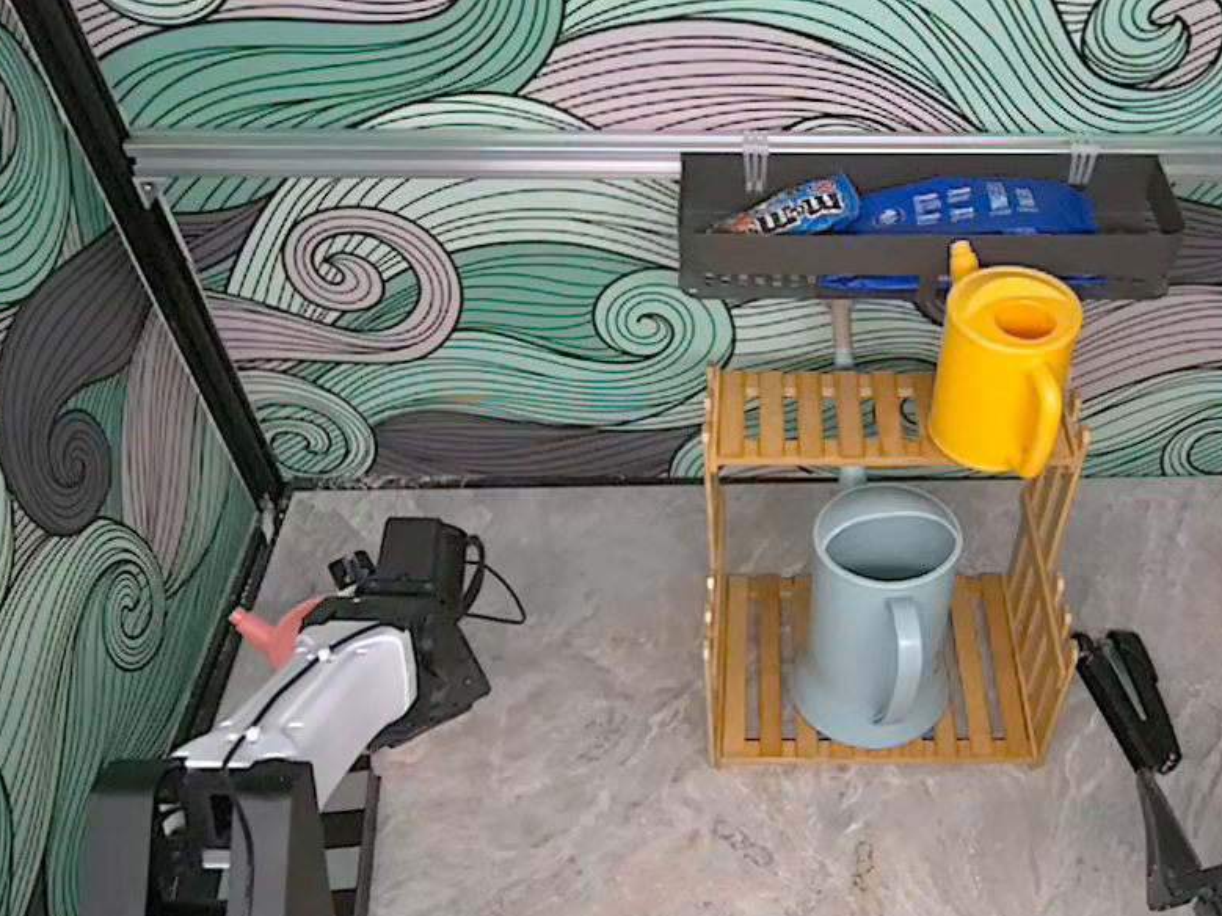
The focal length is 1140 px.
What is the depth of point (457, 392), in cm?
119.0
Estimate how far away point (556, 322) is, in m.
1.128
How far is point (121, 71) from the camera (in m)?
0.930
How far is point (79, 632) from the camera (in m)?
0.942
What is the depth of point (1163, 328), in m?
1.128
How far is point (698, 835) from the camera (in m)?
0.972
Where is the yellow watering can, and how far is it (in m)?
(995, 405), 0.792 m
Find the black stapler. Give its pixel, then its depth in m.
(1122, 678), 1.054 m
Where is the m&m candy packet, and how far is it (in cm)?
(829, 207), 93.1 cm
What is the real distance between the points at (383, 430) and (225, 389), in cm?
15.7
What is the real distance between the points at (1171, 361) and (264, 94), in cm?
87.8
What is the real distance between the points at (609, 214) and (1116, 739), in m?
0.662
